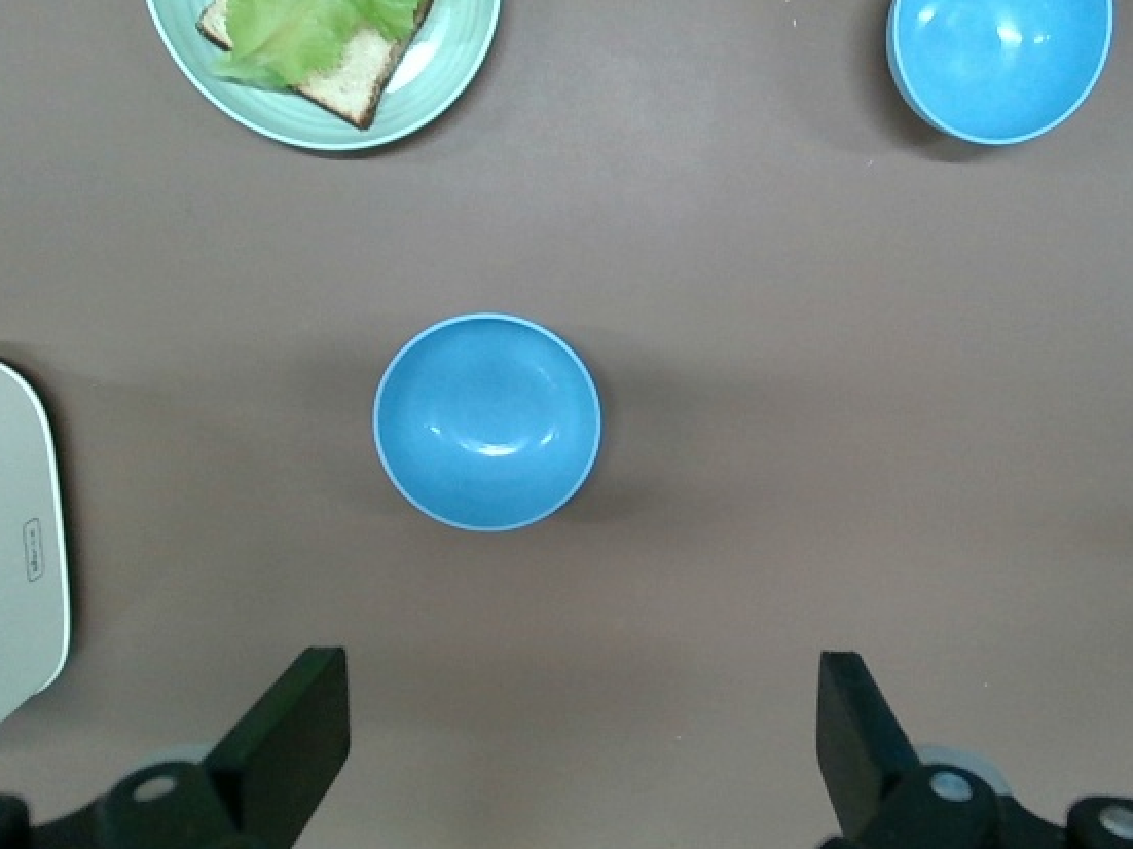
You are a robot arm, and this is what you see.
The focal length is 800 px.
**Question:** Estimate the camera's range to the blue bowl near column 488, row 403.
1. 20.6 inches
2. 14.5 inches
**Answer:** 1

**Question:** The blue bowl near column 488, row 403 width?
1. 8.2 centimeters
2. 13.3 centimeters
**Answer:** 2

